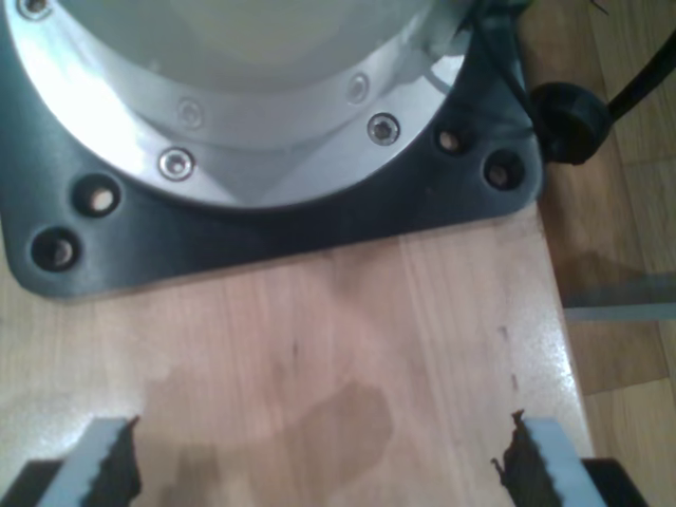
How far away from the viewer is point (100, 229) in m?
0.170

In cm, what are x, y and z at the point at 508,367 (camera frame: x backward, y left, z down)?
(-18.6, -4.9, 3.1)

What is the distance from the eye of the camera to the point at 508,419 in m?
0.185

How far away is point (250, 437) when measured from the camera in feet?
0.580

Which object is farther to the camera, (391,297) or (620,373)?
(620,373)

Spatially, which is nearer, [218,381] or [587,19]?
[218,381]

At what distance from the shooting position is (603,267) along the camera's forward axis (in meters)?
0.999

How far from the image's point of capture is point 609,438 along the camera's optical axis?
96.9 cm

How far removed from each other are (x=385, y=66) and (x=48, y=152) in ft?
0.347

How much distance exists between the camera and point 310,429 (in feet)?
0.587

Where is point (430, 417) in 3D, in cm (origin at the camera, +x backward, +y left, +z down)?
(-18.3, -2.6, 4.5)

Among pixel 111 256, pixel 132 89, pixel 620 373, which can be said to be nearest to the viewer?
pixel 132 89

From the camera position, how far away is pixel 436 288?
0.186 m

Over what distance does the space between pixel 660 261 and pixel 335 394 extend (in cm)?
96.9

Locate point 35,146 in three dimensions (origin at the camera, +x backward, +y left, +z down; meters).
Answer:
(-0.170, 0.079, -0.029)

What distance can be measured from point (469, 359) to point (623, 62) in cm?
101.2

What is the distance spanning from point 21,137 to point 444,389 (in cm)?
13.3

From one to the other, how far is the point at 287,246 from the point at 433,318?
1.96 inches

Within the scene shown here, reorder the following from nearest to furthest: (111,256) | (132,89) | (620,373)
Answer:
(132,89) < (111,256) < (620,373)

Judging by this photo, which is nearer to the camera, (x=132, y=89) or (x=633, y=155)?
(x=132, y=89)

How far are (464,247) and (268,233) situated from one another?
0.195 feet

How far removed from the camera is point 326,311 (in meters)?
0.181

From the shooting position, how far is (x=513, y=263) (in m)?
0.189
